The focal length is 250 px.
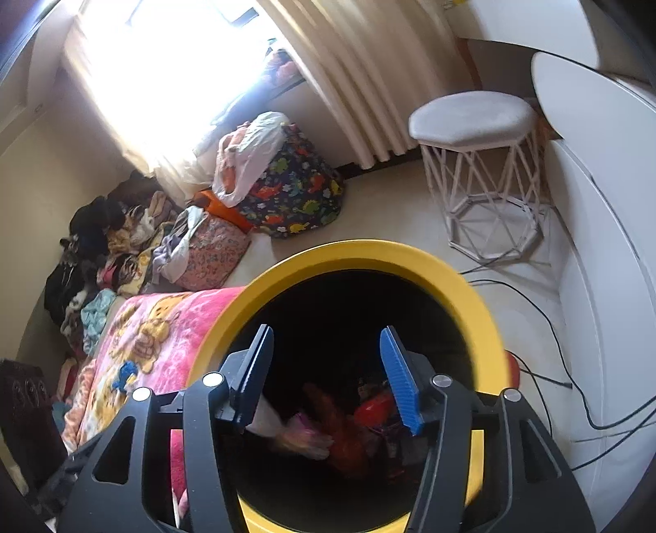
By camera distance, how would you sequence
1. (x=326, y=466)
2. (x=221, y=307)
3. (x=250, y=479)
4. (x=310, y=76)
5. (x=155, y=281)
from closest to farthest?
(x=250, y=479) < (x=326, y=466) < (x=221, y=307) < (x=310, y=76) < (x=155, y=281)

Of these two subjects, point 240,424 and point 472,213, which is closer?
point 240,424

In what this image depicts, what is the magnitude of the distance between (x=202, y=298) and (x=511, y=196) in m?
1.030

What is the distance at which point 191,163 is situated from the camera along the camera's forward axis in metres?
1.465

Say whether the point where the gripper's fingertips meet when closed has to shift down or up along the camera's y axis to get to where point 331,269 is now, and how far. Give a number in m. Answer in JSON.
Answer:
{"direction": "up", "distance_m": 0.037}

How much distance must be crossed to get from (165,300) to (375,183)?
1.115 meters

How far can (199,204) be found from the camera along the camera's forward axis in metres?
1.482

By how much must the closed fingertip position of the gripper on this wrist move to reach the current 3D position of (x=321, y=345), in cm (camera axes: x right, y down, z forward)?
(-0.7, 5.3, 15.7)

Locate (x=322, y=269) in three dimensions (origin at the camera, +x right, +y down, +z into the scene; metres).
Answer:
(-0.004, 0.000, 0.245)

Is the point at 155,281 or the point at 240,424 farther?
the point at 155,281

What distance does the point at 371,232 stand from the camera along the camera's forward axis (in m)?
1.065

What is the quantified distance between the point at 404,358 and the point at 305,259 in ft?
0.568

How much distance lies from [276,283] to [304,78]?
1.205 metres

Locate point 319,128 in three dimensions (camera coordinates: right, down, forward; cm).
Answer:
(-3.7, -73.6, 117.1)

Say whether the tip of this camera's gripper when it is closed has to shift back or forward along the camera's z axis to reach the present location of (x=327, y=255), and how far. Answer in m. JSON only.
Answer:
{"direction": "forward", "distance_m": 0.112}

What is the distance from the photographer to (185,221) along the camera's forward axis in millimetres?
1390

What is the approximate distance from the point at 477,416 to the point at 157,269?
164.0cm

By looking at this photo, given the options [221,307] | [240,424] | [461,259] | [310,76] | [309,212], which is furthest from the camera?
[309,212]

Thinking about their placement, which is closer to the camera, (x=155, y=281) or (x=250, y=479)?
(x=250, y=479)

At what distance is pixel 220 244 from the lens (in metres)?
1.420

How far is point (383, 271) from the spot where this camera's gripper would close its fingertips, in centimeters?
10.4

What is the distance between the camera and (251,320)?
25.5 cm

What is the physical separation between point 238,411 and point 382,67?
118.5cm

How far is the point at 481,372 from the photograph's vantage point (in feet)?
0.382

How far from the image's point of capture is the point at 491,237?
27.97 inches

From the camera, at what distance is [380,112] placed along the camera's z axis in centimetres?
93.9

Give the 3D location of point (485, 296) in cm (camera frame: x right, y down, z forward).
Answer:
(47.0, 7.9, 63.7)
